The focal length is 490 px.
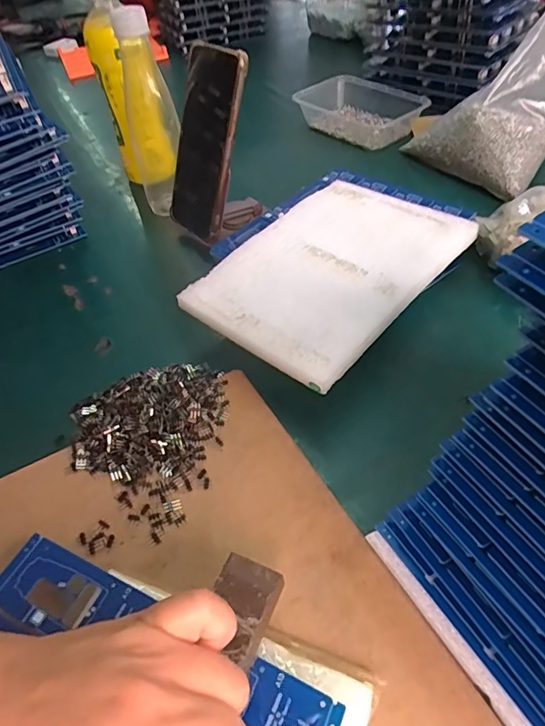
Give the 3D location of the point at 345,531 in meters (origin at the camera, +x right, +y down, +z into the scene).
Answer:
(0.044, 0.102, 0.297)

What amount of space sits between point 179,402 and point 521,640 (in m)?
0.251

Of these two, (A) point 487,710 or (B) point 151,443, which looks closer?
(A) point 487,710

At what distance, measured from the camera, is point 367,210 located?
0.446m

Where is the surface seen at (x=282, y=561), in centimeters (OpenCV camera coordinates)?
(0.6, 11.7, 28.8)

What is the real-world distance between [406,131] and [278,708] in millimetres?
645

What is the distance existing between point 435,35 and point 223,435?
623 mm

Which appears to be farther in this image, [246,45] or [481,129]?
[246,45]

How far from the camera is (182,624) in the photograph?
19.4 centimetres

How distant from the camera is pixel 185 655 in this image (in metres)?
0.187

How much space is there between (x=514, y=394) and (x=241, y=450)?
197mm

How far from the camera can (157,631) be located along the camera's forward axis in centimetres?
19.1

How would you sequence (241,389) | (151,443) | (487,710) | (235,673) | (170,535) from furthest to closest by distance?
(241,389) → (151,443) → (170,535) → (487,710) → (235,673)

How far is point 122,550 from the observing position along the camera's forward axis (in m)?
0.301

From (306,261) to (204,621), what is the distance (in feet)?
0.928

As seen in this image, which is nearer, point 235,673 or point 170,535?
point 235,673

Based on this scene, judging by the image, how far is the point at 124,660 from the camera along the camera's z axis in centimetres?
17.7

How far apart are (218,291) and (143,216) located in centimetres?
27.8

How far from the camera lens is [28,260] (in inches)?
21.49

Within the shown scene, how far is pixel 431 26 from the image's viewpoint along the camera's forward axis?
2.105ft

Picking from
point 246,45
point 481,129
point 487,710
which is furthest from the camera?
point 246,45

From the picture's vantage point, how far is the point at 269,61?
109.6cm

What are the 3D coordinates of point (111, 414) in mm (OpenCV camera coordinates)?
(-121, 38, 367)
